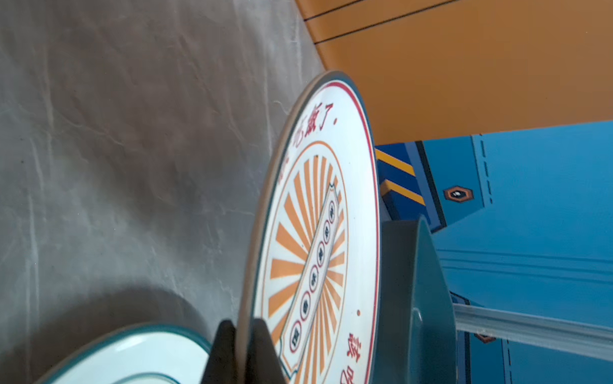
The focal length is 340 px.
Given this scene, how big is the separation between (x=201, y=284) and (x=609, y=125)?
518mm

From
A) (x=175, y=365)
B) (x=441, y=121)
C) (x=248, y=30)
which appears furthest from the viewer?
(x=441, y=121)

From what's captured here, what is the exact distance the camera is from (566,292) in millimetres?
805

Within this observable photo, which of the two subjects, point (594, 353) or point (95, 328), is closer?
point (95, 328)

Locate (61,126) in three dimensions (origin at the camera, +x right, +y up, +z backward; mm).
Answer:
(-124, 30, -149)

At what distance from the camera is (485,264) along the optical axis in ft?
2.658

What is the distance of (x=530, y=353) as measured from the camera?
0.926 metres

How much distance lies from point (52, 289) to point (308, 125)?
142 mm

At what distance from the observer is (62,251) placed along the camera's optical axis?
6.02 inches

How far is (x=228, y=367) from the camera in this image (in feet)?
0.248

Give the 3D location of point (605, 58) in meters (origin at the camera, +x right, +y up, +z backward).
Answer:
(0.311, 0.138, -0.413)

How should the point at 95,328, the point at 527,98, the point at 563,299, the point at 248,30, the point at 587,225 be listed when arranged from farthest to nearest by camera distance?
1. the point at 563,299
2. the point at 587,225
3. the point at 527,98
4. the point at 248,30
5. the point at 95,328

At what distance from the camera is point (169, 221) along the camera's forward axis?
0.699 feet

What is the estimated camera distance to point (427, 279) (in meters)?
0.689

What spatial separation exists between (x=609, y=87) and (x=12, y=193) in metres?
0.570

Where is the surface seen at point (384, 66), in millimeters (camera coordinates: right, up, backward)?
(102, 163, -472)

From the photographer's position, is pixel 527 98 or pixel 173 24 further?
pixel 527 98

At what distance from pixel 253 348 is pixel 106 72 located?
0.166 meters

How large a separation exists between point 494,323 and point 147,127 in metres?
0.980

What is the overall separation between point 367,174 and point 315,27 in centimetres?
29.8

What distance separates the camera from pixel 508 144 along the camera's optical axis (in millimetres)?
537

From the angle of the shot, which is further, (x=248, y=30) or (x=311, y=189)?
(x=248, y=30)

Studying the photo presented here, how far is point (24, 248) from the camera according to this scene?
0.138 m
